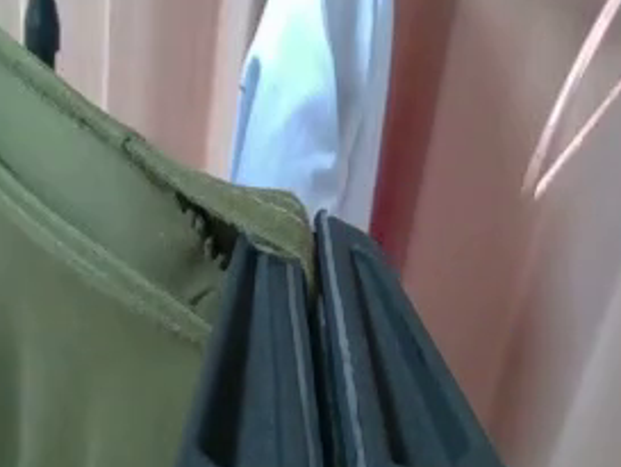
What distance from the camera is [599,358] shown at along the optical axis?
60.3 centimetres

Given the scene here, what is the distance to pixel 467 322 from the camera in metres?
0.659

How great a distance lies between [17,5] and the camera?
30.89 inches

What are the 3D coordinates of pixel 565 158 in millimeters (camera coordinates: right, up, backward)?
(189, 55, -569)

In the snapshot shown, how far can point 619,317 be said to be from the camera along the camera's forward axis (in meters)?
0.584

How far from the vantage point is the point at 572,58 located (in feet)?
1.780

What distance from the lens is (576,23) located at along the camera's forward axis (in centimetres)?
53.2

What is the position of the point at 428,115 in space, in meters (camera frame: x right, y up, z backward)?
(0.094, 0.095, -0.613)

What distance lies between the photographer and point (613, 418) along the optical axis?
1.999 ft

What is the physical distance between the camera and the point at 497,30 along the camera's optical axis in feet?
1.833

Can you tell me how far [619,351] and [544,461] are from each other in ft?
0.430

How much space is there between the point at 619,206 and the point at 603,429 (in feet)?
0.624

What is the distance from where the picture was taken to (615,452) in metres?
0.618

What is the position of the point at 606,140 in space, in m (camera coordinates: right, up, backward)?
(0.212, 0.066, -0.552)

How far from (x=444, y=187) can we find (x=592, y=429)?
0.772 ft
